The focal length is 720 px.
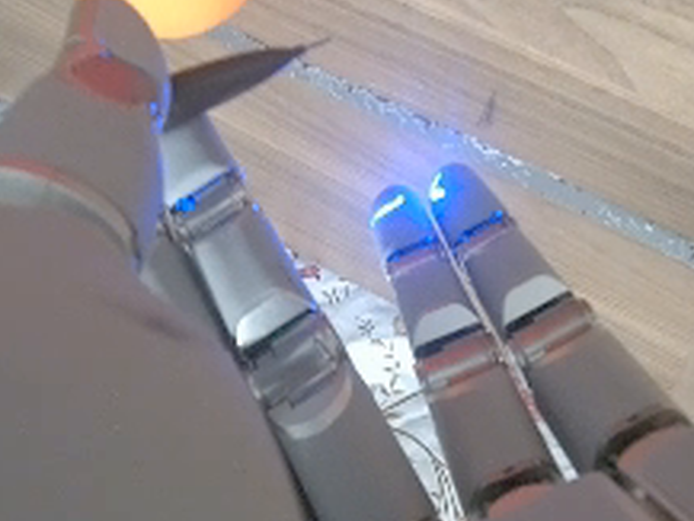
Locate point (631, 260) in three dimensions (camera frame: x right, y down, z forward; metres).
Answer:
(0.142, 0.001, 0.351)

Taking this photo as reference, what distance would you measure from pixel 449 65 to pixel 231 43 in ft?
0.434

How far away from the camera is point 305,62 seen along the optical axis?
366mm

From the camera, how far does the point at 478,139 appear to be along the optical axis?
339 millimetres

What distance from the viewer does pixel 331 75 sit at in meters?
0.363

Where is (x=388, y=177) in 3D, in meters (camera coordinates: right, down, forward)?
(0.025, -0.042, 0.419)

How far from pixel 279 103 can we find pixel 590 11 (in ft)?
0.684

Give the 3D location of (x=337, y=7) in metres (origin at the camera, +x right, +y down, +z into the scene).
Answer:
(-0.003, -0.096, 0.318)

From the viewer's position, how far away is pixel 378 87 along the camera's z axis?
34.9cm

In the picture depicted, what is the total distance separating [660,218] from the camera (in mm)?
312

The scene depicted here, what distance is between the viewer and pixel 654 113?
26.6 cm

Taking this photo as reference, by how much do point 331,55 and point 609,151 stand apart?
5.28 inches

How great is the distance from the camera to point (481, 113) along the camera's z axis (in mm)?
323

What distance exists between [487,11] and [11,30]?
15.49 inches

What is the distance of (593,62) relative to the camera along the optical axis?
0.860 ft

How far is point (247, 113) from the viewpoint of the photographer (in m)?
0.450
